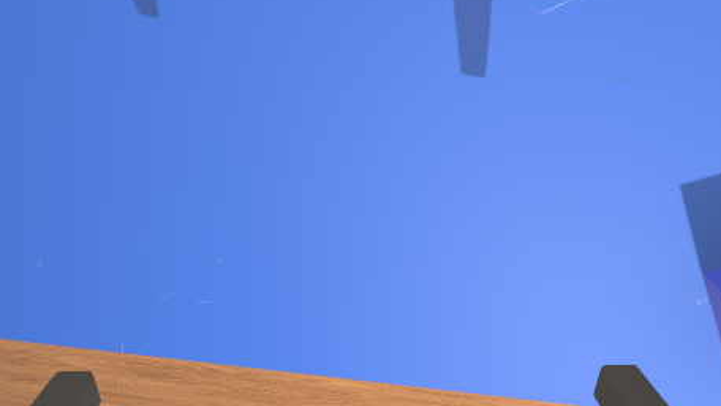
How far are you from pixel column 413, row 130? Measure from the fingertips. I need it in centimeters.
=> 10.4
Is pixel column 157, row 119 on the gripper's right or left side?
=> left
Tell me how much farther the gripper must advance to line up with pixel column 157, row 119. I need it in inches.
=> 5.0
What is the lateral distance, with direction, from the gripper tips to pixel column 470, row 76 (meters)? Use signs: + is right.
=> 0.046
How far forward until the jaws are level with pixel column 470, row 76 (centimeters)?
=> 9.5
